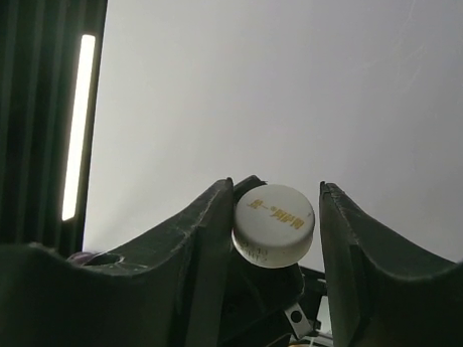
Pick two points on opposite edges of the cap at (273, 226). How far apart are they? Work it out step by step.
Real size: about 3.2 cm
Edges: (270, 267), (277, 184)
Apparent size = sqrt((277 - 270)^2 + (267 - 184)^2) = 83 px
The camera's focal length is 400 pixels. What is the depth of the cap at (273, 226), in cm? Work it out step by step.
Distance = focal length * real size / apparent size = 400 * 3.2 / 83 = 15.4 cm
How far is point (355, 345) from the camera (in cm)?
7.5
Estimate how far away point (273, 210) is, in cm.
14.5
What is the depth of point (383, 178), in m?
0.777
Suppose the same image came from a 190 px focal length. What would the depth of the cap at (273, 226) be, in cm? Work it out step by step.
Distance = focal length * real size / apparent size = 190 * 3.2 / 83 = 7.3 cm
